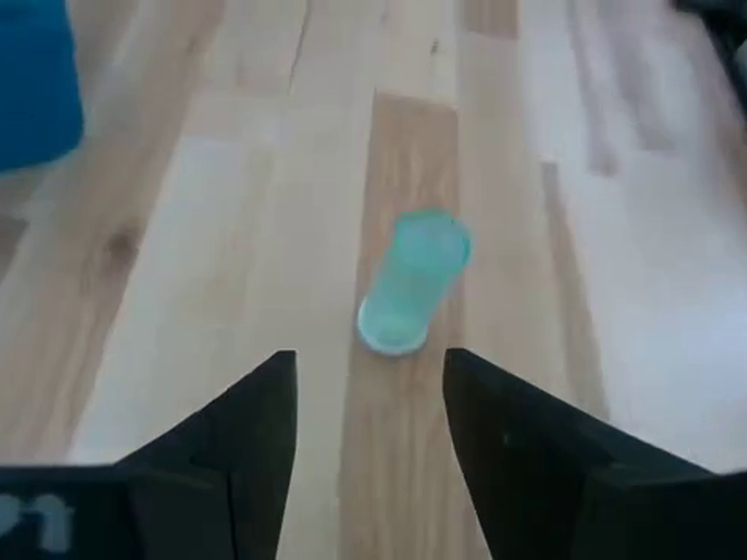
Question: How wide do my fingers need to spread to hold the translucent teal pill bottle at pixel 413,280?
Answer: 0.022 metres

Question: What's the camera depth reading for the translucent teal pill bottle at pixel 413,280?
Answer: 0.149 metres

